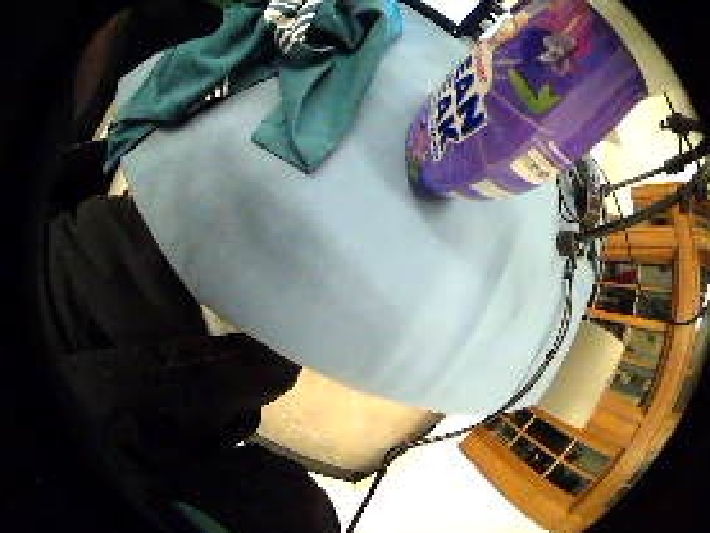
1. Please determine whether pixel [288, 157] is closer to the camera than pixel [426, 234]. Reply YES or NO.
YES
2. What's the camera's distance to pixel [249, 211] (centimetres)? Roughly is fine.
approx. 11 cm
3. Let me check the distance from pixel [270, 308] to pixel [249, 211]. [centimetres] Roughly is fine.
approx. 6 cm
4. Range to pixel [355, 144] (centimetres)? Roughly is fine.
approx. 12 cm
